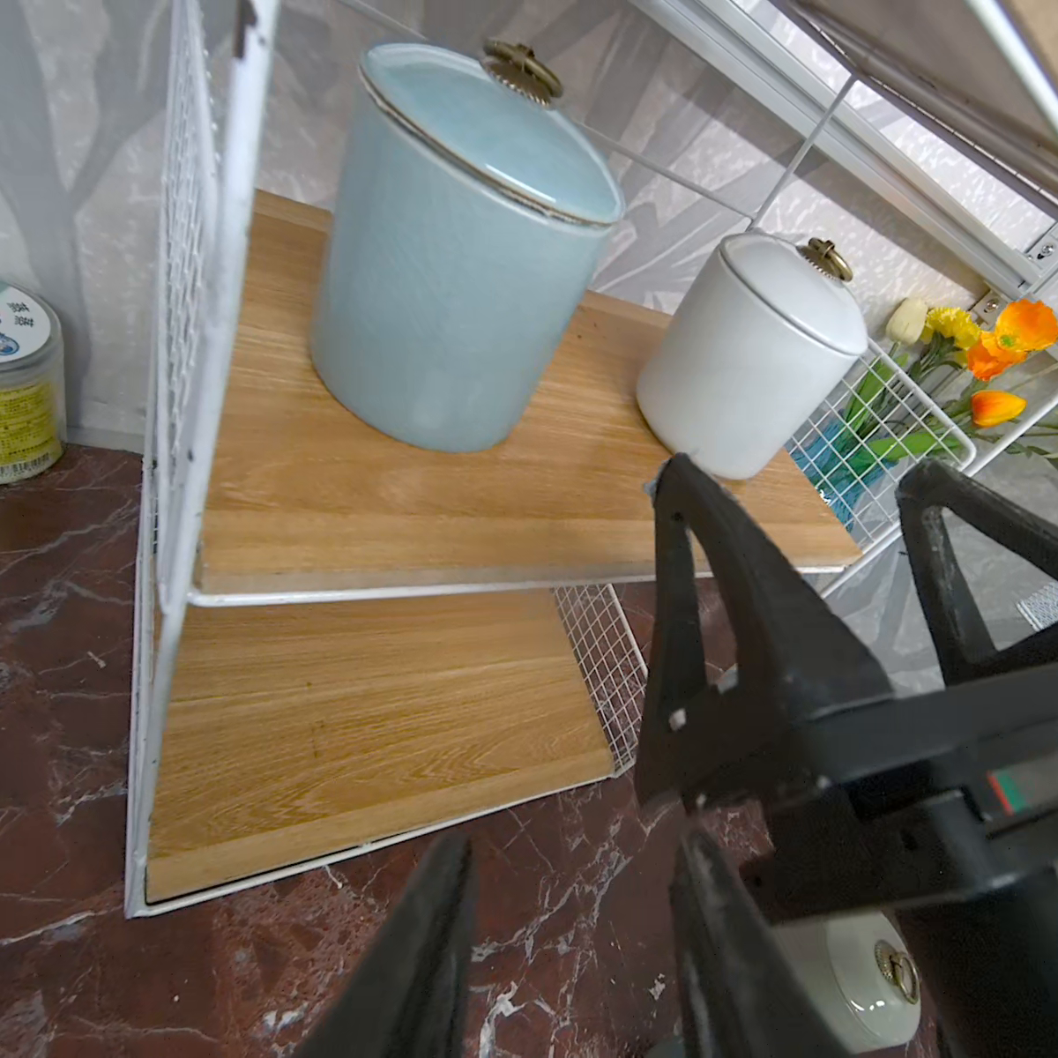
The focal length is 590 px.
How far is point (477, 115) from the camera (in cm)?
14.9
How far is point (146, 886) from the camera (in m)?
0.276
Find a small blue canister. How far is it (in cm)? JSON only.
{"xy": [480, 204], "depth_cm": 14.8}
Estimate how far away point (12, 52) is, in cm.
29.1
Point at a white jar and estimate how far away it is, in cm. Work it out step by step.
Location: (762, 343)
Opposite edges: (687, 294), (818, 403)
Span in the image = √((818 − 687)² + (403 − 294)²) = 170 px
Physical span ≈ 7.0 cm
Distance = focal length × physical span ÷ span in the image = 590 × 7.0 ÷ 170 = 24.3 cm
